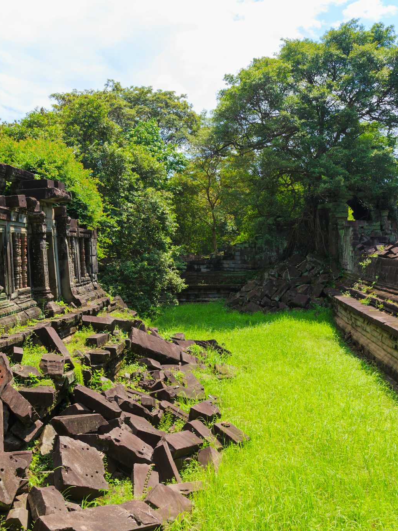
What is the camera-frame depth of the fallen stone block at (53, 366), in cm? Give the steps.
Edge pixels: (39, 364), (65, 364)
Actual size across the line of sight ≈ 31.8 cm
Apparent size = 65 − 39 = 26 px
Focal length ≈ 420 px
Depth = focal length × actual size ÷ apparent size = 420 × 31.8 ÷ 26 = 513.7 cm
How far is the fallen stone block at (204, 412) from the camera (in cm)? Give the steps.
Edge pixels: (188, 413), (220, 413)
Actual size across the line of sight ≈ 40.5 cm
Apparent size = 220 − 188 = 32 px
Depth = focal length × actual size ÷ apparent size = 420 × 40.5 ÷ 32 = 531.6 cm
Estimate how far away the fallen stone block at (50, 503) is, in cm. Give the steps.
Edge pixels: (30, 511), (65, 500)
Actual size across the line of sight ≈ 28.2 cm
Apparent size = √((65 − 30)² + (511 − 500)²) = 37 px
Depth = focal length × actual size ÷ apparent size = 420 × 28.2 ÷ 37 = 320.1 cm
